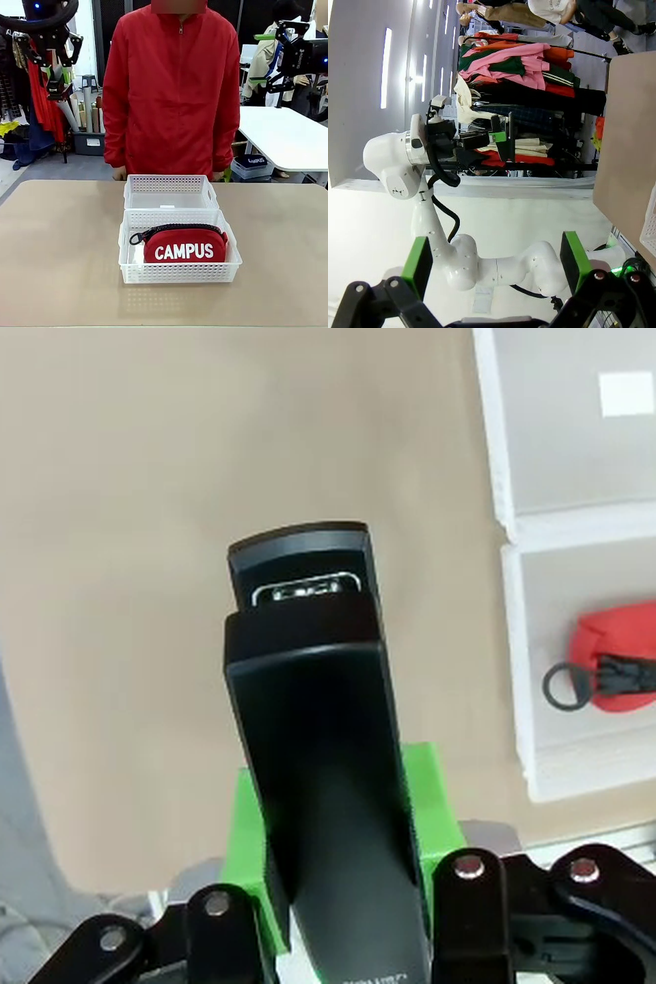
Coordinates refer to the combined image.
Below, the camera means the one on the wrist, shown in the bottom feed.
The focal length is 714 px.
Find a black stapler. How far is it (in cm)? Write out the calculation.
Position in the image: (316, 762)
Edges: (253, 777), (401, 753)
Size in the image = √((401 − 253)² + (777 − 753)²) = 150 px
Physical size ≈ 2.6 cm
Depth = focal length × physical size ÷ size in the image = 714 × 2.6 ÷ 150 = 12.4 cm
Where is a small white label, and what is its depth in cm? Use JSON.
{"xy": [630, 394], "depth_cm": 57.8}
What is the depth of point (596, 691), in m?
0.527
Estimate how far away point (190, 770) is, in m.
0.584
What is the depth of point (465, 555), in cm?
57.7
